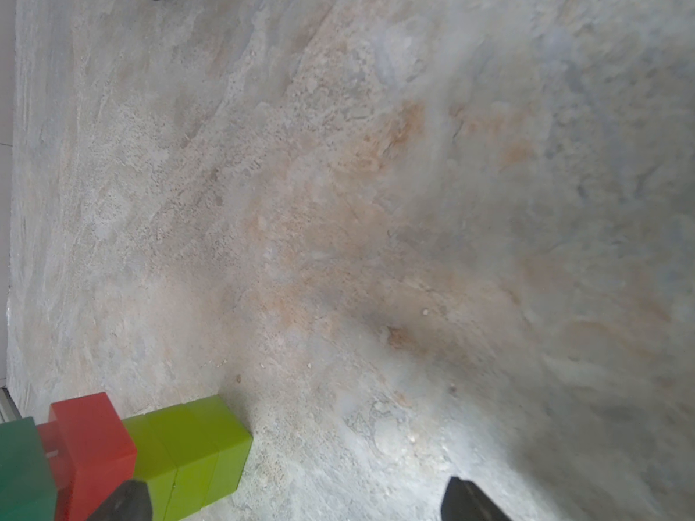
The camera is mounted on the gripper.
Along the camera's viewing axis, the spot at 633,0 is 0.098m out.
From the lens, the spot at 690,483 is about 0.091m away.
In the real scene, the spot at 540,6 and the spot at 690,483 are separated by 0.107m, point to point.
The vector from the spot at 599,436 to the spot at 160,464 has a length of 0.147m.
